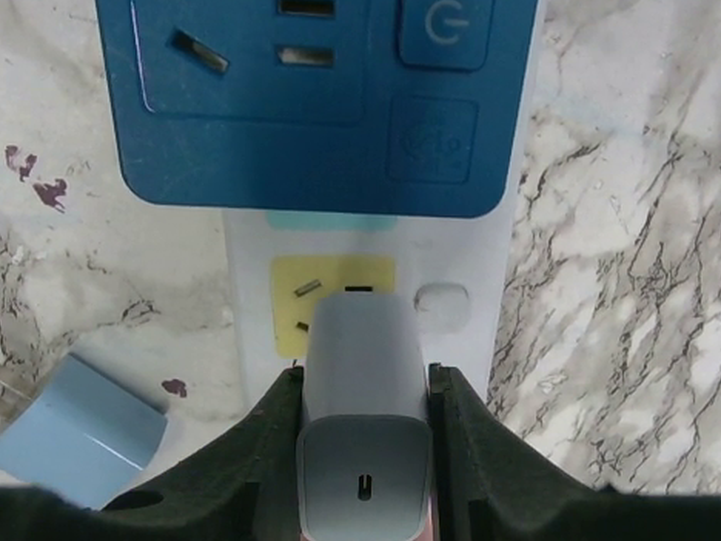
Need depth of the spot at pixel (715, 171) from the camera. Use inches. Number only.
7.4
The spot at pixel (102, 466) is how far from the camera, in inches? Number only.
8.1
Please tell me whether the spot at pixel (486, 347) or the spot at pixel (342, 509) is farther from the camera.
spot at pixel (486, 347)
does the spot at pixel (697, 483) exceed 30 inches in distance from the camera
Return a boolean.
false
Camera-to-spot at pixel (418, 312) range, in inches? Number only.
6.9
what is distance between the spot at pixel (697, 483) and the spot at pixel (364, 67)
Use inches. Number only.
10.3
